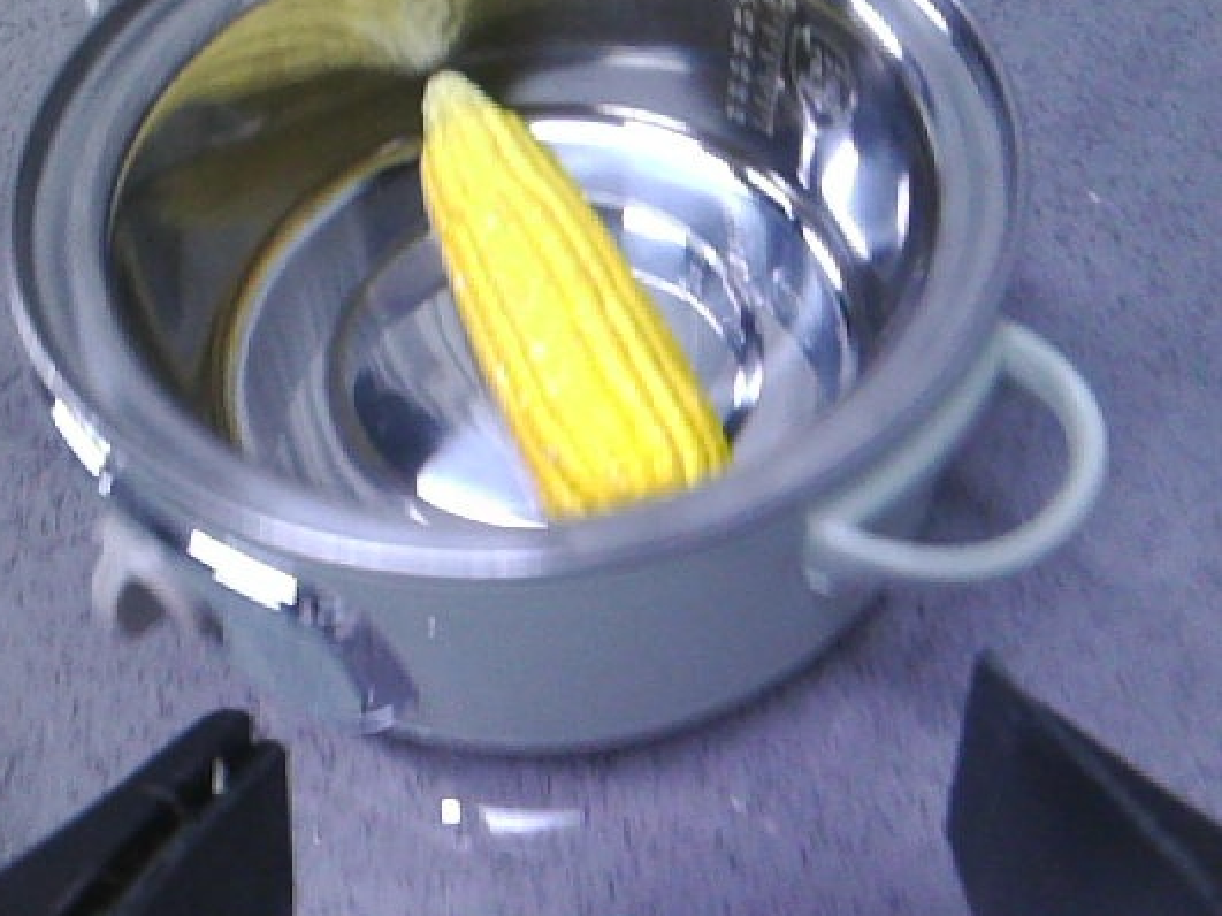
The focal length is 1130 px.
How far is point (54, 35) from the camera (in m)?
0.495
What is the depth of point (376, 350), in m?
0.373
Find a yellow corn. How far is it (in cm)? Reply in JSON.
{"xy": [611, 417], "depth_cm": 27.4}
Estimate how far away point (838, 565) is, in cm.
23.2
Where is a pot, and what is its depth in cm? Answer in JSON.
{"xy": [785, 125], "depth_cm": 34.0}
